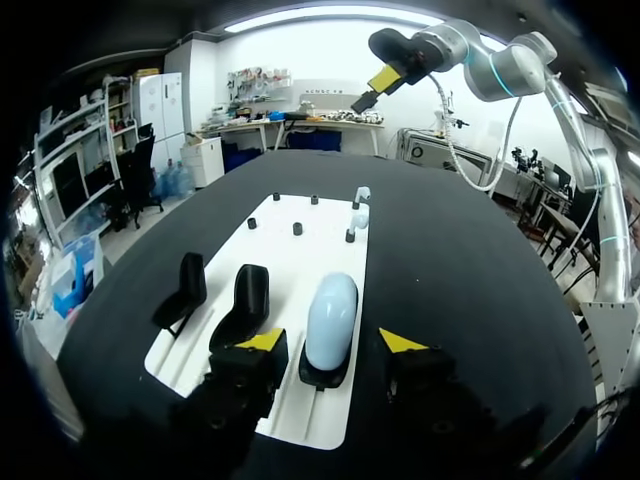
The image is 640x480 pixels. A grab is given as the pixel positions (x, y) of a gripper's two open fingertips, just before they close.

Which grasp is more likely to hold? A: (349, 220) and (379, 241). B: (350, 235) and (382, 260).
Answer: A

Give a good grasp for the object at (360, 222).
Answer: [[344, 226], [369, 242]]

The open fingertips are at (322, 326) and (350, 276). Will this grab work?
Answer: No

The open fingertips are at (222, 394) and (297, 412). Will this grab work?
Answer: No

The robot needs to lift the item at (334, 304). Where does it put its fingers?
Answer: [[291, 331], [369, 342]]

